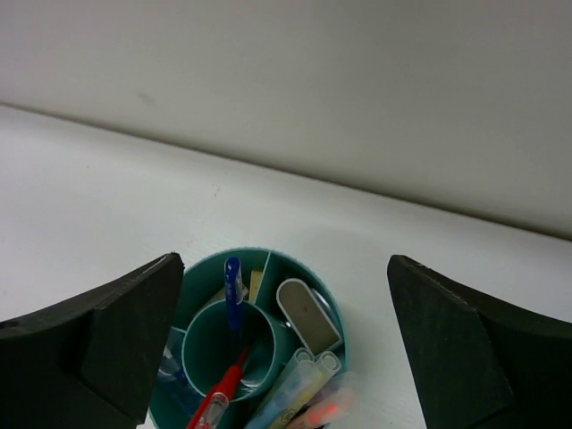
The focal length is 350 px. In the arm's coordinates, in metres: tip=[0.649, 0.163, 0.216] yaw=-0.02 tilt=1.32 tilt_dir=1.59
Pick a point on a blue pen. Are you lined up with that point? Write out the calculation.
Blue pen: pixel (232, 286)
Spot straight below the gripper: (313, 318)
Offset right in the picture ~ -0.039 m
Offset up in the picture ~ 0.005 m
Picture right, in the arm's axes = (cos(yaw), sin(yaw)) = (cos(-0.02), sin(-0.02)) = (1.000, -0.020)
Picture up, in the arm's axes = (-sin(yaw), cos(yaw)) = (0.020, 1.000)
Move = offset right * picture right + offset up * picture up = -0.039 * (1.000, -0.020) + 0.005 * (0.020, 1.000) = (-0.039, 0.006) m
Goal = tip + move = (0.649, 0.163) + (-0.039, 0.006) = (0.610, 0.169) m
Length of the move = sqrt((-0.039)**2 + 0.006**2) = 0.039 m
Lined up (within 0.02 m)? 0.039 >= 0.02, so no
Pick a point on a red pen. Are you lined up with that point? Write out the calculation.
Red pen: pixel (218, 398)
Spot straight below the gripper: (313, 318)
Offset right in the picture ~ -0.049 m
Offset up in the picture ~ -0.054 m
Picture right, in the arm's axes = (cos(yaw), sin(yaw)) = (cos(-0.02), sin(-0.02)) = (1.000, -0.020)
Picture up, in the arm's axes = (-sin(yaw), cos(yaw)) = (0.020, 1.000)
Move = offset right * picture right + offset up * picture up = -0.049 * (1.000, -0.020) + (-0.054) * (0.020, 1.000) = (-0.050, -0.053) m
Goal = tip + move = (0.649, 0.163) + (-0.050, -0.053) = (0.599, 0.110) m
Length of the move = sqrt((-0.050)**2 + (-0.053)**2) = 0.073 m
Lined up (within 0.02 m)? 0.073 >= 0.02, so no
